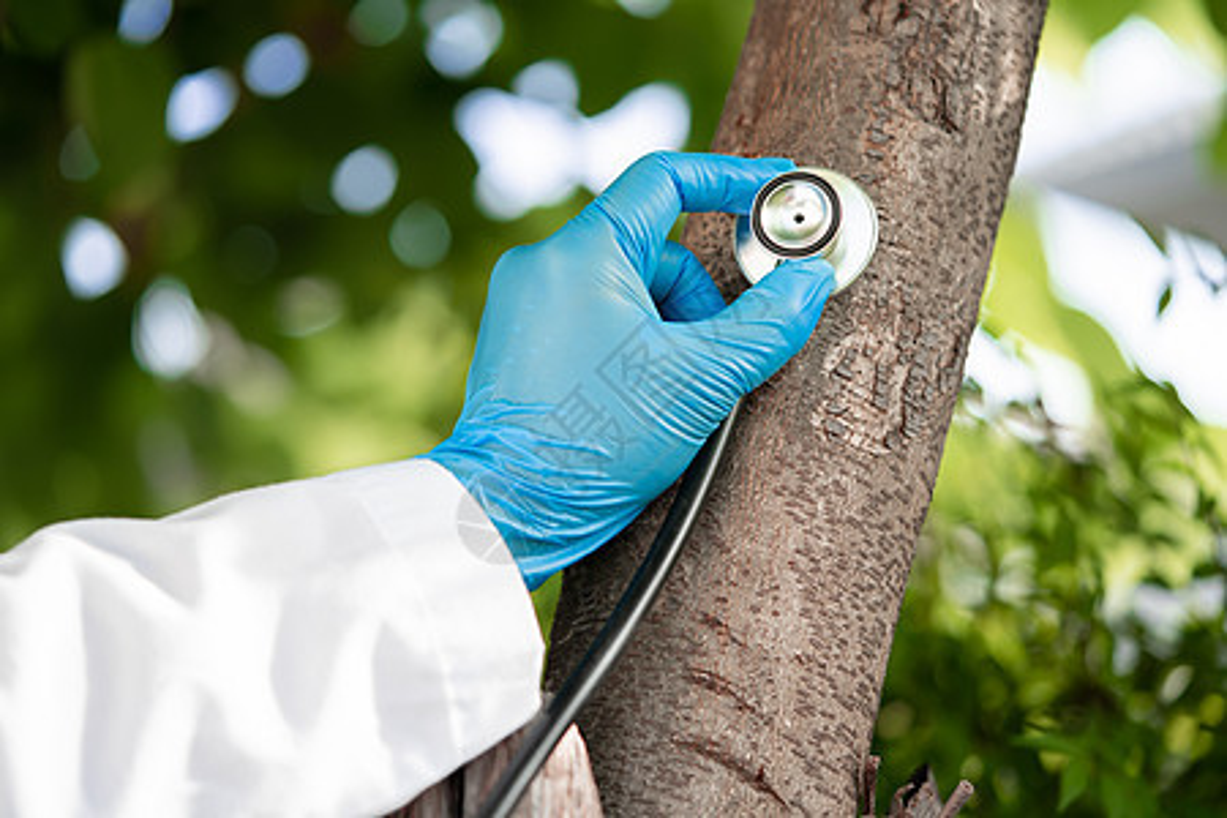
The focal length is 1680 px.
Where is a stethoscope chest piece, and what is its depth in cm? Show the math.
Location: (808, 224)
Edge pixels: (734, 233), (876, 216)
Size in the image = √((876 − 734)² + (233 − 216)²) = 143 px
True size ≈ 4.5 cm
Depth = focal length × true size ÷ size in the image = 1680 × 4.5 ÷ 143 = 52.9 cm
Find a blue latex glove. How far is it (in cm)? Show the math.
Location: (614, 361)
Edge pixels: (500, 530), (762, 159)
Size in the image = √((762 − 500)² + (530 − 159)²) = 454 px
True size ≈ 13.9 cm
Depth = focal length × true size ÷ size in the image = 1680 × 13.9 ÷ 454 = 51.4 cm
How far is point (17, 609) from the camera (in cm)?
45.5
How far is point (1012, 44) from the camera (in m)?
0.563
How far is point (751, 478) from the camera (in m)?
0.518
